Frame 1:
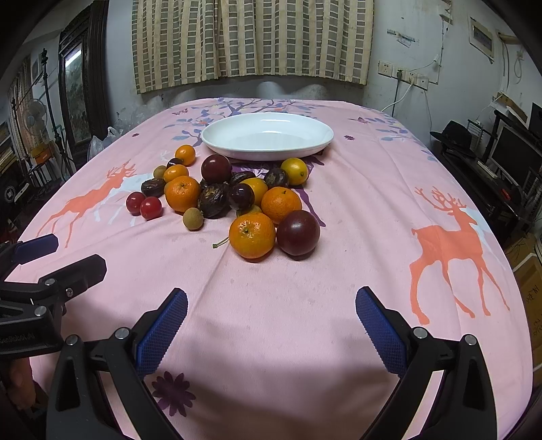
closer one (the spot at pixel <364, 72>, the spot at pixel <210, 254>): spot at pixel <210, 254>
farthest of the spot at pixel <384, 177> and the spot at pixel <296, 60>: spot at pixel <296, 60>
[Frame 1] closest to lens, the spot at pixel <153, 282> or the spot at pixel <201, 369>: spot at pixel <201, 369>
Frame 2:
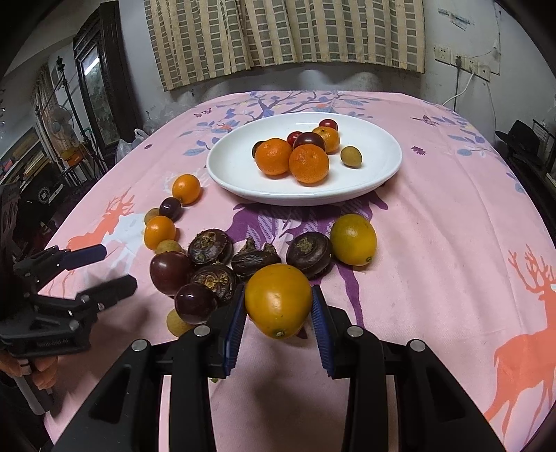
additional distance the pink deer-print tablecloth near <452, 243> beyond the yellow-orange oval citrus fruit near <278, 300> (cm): 5
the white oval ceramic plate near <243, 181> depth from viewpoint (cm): 26
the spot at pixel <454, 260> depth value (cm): 14
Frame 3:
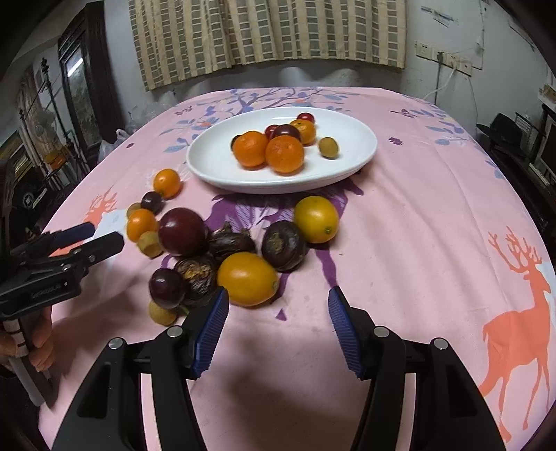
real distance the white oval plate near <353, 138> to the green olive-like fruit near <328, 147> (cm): 6
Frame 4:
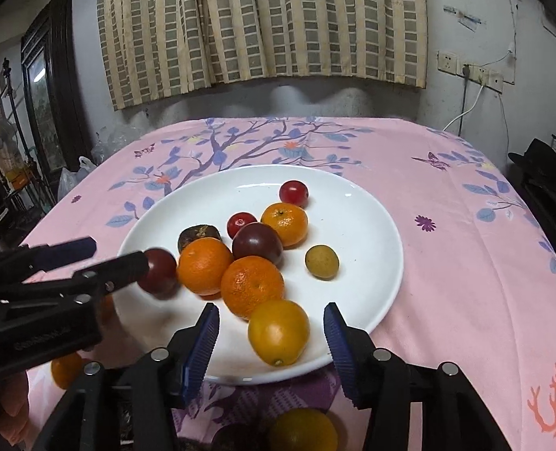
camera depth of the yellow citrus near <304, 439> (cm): 8
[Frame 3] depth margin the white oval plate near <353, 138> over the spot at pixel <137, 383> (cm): 22
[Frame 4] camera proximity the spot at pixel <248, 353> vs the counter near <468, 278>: spot at pixel <248, 353>
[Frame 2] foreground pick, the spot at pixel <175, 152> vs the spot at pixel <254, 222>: spot at pixel <254, 222>
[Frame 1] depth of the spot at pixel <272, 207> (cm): 21
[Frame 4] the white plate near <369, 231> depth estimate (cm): 22
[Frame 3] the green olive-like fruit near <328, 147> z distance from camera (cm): 25
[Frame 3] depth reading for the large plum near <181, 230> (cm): 14
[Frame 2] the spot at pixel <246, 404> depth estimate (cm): 11
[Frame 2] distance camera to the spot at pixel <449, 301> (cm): 12
